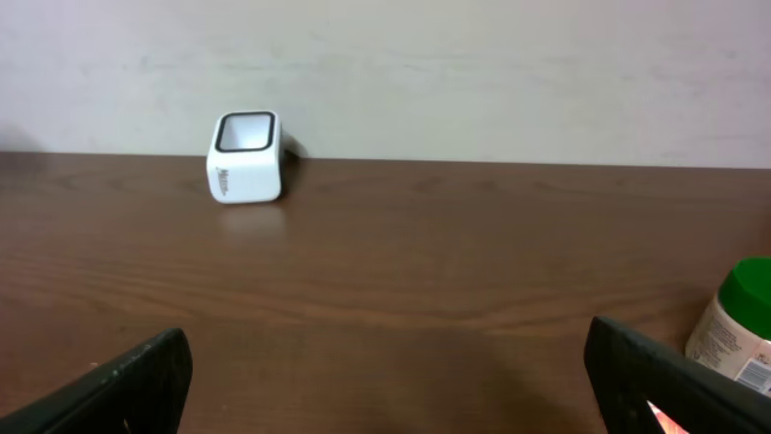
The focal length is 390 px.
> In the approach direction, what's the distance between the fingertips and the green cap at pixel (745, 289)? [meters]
0.130 meters
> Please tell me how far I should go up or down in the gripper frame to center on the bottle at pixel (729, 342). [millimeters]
108 millimeters down
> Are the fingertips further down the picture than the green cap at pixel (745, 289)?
yes
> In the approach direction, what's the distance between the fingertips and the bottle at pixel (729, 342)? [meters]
0.124 meters
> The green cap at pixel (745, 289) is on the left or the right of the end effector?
right
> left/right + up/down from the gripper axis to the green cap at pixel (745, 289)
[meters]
0.226 meters right / 0.071 meters down
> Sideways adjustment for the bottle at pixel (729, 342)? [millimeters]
225 millimeters right
